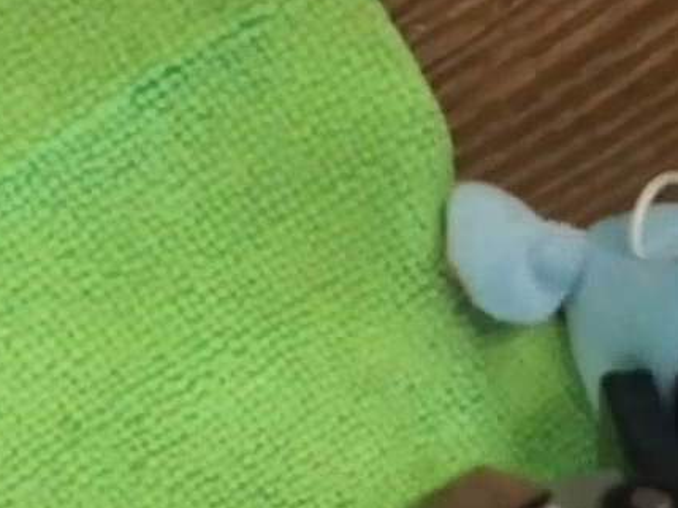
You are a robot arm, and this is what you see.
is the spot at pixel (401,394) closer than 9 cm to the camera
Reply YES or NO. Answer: NO
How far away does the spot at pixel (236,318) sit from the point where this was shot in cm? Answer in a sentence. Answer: The spot at pixel (236,318) is at a depth of 17.9 cm.
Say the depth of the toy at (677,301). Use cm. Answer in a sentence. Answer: From where the picture was taken, the toy at (677,301) is about 16.2 cm away.
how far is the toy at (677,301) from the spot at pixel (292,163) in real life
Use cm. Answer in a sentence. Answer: The segment joining the spot at pixel (292,163) and the toy at (677,301) has a length of 6.0 cm.
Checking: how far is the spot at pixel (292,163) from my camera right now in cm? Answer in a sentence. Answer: Along the camera's viewing axis, the spot at pixel (292,163) is 17.6 cm out.
